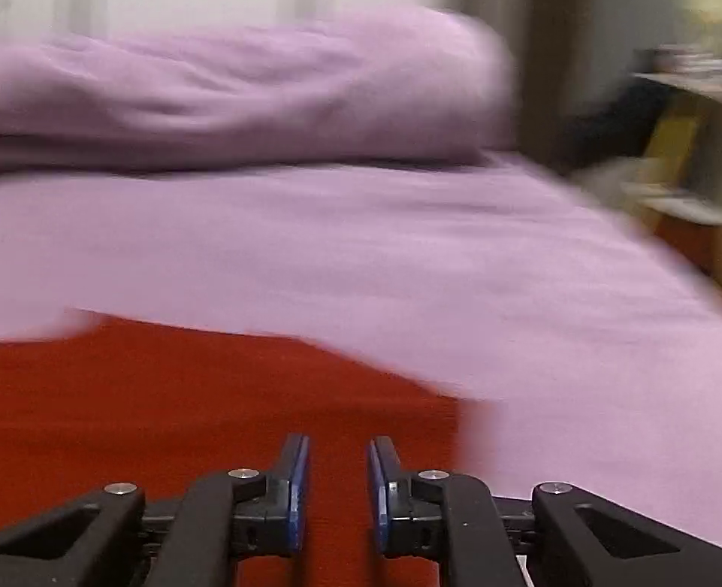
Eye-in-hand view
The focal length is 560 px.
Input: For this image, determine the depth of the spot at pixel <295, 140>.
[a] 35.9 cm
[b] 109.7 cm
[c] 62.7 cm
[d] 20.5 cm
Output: [c]
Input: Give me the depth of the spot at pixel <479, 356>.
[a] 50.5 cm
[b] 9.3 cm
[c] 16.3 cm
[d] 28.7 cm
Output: [d]
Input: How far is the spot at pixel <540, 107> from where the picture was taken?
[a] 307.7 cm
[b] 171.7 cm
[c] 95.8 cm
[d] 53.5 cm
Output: [a]
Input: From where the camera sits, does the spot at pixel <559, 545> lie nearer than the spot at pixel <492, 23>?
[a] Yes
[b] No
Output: [a]
